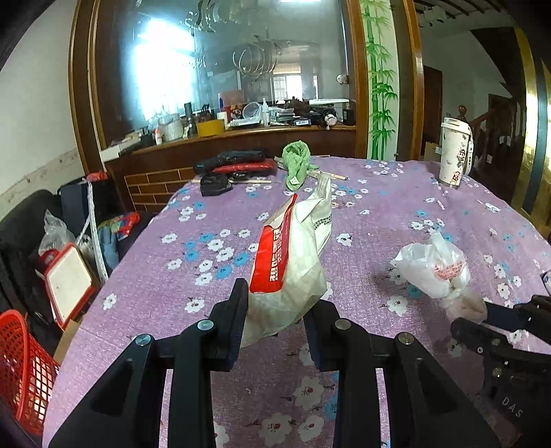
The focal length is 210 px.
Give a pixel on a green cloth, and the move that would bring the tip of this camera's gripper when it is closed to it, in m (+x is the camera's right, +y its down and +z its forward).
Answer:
(296, 162), offset (0.051, -0.188, 0.334)

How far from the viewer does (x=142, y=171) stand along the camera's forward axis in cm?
81.8

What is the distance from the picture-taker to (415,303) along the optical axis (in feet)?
0.571

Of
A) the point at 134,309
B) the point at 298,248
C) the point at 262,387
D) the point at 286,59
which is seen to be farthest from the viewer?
the point at 286,59

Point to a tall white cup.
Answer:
[454, 155]

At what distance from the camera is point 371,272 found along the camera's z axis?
220 millimetres

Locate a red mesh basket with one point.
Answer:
(24, 372)

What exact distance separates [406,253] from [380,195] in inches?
10.73

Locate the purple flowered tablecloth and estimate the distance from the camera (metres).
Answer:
(213, 286), 0.220 metres

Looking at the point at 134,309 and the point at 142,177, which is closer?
the point at 134,309

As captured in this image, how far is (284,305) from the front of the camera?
0.090 m

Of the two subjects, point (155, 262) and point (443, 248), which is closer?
point (443, 248)

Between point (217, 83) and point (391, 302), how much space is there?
3.191ft

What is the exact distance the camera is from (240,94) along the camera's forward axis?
755mm

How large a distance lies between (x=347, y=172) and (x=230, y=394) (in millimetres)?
507

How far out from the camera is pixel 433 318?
15.4cm

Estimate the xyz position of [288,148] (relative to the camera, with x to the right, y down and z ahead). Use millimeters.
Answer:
(35, -200, 499)

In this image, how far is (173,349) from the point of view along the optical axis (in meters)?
0.065

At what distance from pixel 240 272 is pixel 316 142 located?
609 mm

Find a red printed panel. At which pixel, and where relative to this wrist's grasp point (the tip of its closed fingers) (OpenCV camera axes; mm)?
(270, 258), offset (-2, -19, -20)

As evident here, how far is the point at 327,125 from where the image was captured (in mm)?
629

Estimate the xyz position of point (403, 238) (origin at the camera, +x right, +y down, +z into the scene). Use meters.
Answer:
(0.186, 0.014, 0.264)
